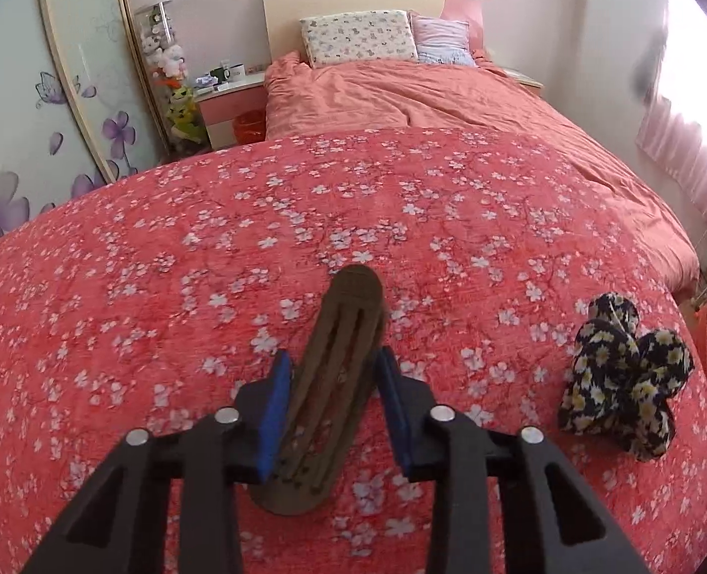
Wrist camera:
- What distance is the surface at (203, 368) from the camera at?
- Approx. 12.4 cm.
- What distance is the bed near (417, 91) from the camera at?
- Approx. 106.4 cm.
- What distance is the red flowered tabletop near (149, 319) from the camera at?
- Approx. 14.0 cm.
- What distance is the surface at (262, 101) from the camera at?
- Approx. 137.5 cm.
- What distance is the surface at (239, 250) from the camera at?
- Approx. 16.9 cm.
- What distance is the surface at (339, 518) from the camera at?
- Approx. 8.8 cm.
